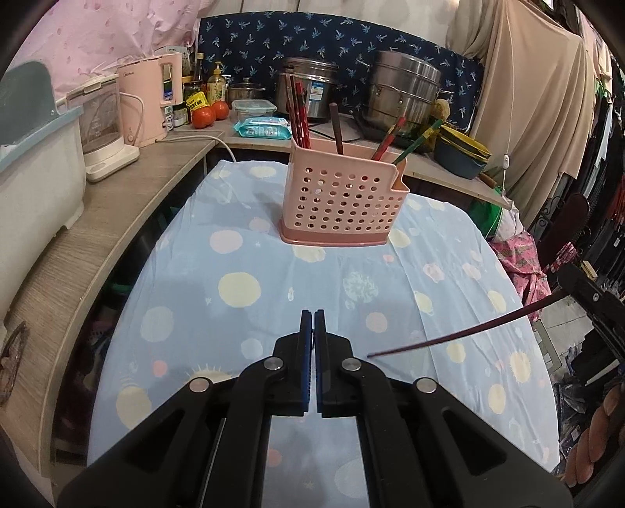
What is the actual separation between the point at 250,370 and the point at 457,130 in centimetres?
119.3

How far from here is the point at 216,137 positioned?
1.750 feet

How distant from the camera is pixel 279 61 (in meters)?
0.86

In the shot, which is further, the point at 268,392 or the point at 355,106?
the point at 355,106

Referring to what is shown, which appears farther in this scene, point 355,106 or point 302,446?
point 355,106

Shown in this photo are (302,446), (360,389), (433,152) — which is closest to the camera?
(360,389)

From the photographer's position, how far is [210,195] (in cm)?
40.7

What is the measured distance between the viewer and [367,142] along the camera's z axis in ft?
2.52

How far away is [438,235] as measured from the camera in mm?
461

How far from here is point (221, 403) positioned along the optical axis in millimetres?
62

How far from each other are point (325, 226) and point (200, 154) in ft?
1.11

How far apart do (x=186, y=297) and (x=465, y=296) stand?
420 mm

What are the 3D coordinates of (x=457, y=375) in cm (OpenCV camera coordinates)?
(18.5, 15.7, 23.9)

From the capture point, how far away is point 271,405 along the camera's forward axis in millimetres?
63

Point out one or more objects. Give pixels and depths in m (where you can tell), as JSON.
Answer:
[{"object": "steamer pot", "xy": [404, 92], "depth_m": 0.639}, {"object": "pink kettle", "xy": [150, 104], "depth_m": 0.410}, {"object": "white bin", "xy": [35, 184]}, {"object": "dark red chopstick", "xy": [461, 334]}, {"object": "rice cooker", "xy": [309, 88], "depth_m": 0.723}]

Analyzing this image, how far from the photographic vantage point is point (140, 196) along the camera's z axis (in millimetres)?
313

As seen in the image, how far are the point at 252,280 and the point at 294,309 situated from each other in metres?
0.06

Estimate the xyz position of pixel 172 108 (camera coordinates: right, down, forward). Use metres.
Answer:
(-0.478, -0.493, 0.603)
